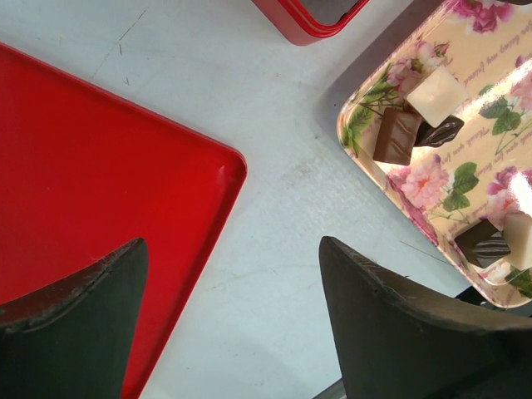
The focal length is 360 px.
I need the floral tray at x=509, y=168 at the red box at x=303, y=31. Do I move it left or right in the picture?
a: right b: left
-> b
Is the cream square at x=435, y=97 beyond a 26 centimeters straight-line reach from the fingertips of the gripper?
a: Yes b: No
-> b
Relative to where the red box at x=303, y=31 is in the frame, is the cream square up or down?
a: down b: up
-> a
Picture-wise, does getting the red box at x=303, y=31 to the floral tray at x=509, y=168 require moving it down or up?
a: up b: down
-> b
